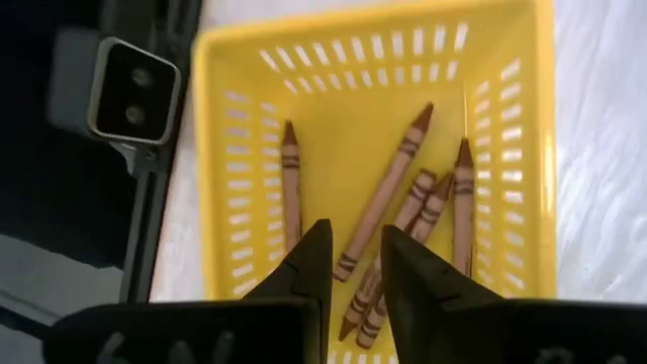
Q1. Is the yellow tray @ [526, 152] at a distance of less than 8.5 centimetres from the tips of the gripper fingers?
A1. Yes

